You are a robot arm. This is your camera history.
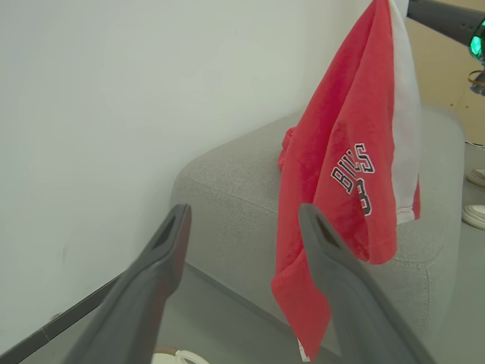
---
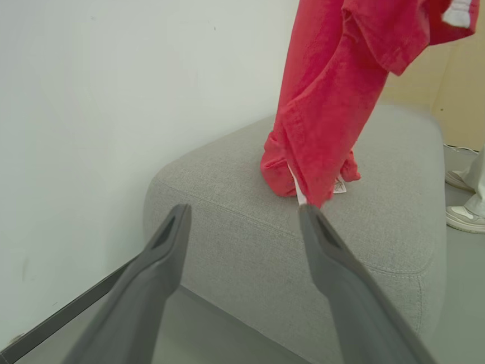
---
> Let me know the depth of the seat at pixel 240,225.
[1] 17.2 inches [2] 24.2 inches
1
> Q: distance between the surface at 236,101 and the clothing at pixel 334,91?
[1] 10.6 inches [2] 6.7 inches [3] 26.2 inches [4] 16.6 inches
3
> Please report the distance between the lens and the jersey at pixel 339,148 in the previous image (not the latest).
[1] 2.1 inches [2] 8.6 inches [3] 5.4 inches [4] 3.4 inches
2
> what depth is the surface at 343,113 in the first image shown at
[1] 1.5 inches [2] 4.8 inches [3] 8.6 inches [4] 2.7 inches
3
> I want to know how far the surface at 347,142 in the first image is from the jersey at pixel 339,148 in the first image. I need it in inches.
0.3 inches
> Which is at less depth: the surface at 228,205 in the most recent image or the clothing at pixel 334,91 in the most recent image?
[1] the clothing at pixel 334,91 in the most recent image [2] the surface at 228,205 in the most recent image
1
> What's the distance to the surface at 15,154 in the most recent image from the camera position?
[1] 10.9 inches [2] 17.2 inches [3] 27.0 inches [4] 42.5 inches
2
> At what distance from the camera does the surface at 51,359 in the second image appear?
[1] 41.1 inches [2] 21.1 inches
2
